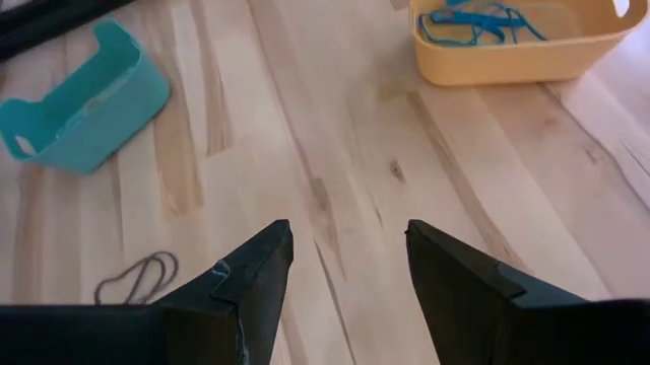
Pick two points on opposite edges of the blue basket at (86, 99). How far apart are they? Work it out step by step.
Real size: about 15.0 cm
Edges: (20, 160), (146, 55)
Size in the image = sqrt((146 - 20)^2 + (160 - 55)^2) = 164 px
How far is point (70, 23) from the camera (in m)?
0.442
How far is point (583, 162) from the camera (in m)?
0.246
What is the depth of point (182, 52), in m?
0.386
